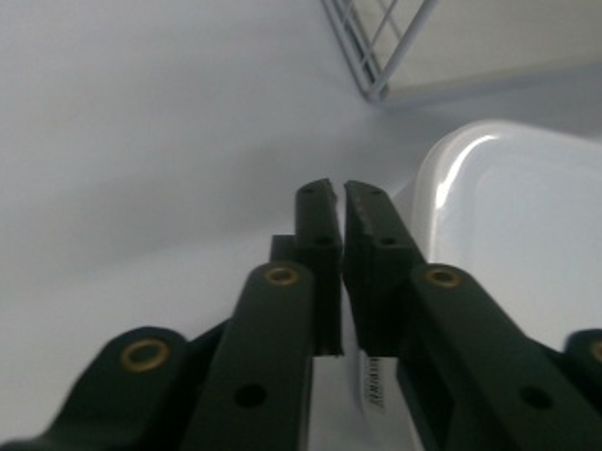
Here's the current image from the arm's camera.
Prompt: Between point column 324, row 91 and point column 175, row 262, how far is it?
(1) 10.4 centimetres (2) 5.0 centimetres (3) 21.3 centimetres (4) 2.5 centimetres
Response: (1)

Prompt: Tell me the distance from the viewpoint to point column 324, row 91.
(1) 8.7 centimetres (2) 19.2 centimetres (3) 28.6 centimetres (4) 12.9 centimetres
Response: (2)

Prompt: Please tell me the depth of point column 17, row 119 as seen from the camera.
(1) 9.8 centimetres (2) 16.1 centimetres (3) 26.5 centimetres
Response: (2)

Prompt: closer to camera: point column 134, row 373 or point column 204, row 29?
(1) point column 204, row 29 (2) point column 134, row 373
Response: (2)

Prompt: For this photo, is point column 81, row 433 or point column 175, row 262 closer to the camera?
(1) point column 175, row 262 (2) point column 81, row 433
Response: (2)

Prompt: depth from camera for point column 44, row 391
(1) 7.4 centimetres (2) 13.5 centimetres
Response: (2)

